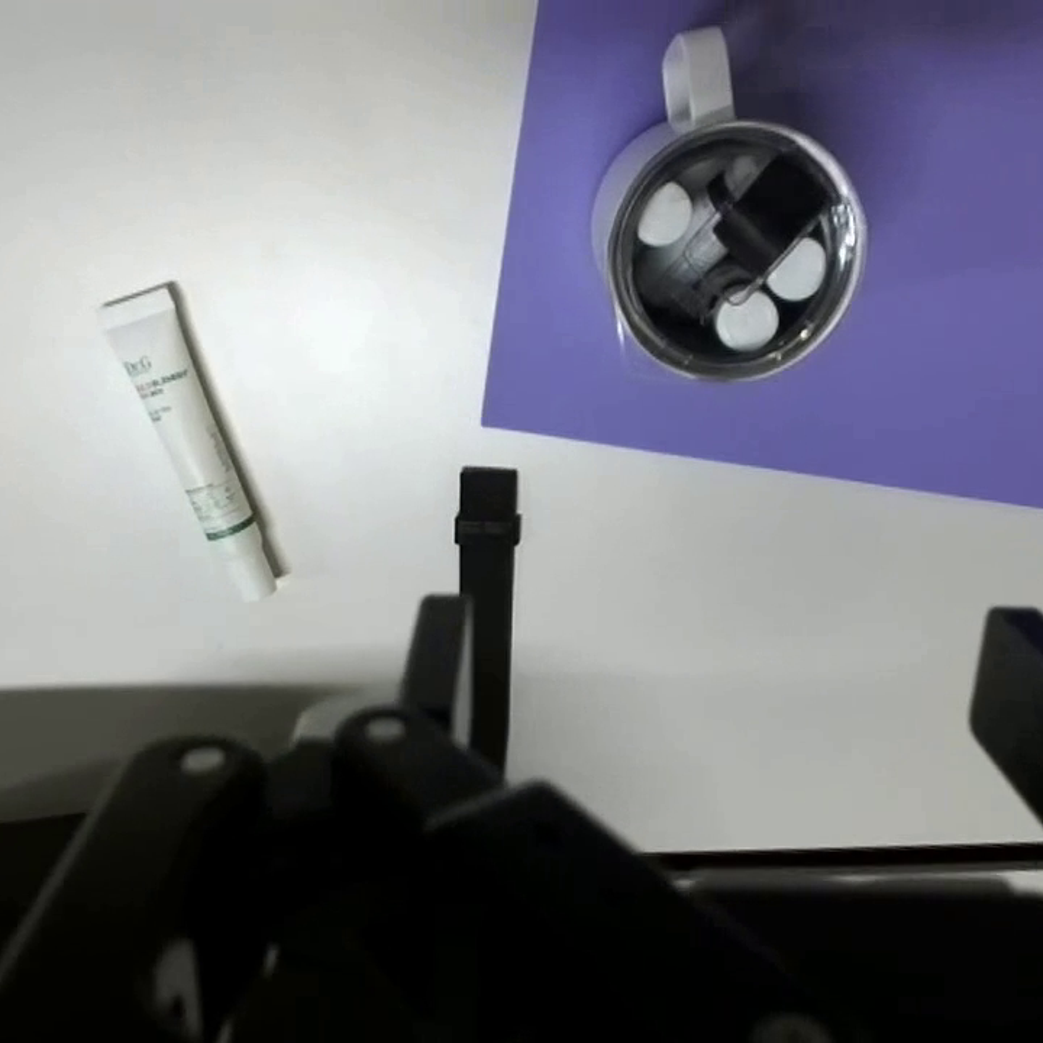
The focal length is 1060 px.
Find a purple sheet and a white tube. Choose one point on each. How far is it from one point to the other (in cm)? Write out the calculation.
Purple sheet: pixel (1019, 319), depth: about 46.2 cm
White tube: pixel (187, 433), depth: about 46.1 cm
Offset across the image: about 36.4 cm
Depth offset = 46.2 - 46.1 = 0.1 cm
Total distance = sqrt(offset across the image^2 + depth offset^2) = sqrt(36.4^2 + 0.1^2) = 36.4 cm
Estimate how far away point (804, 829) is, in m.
0.570
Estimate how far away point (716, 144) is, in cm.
34.8
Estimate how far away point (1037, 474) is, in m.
0.491
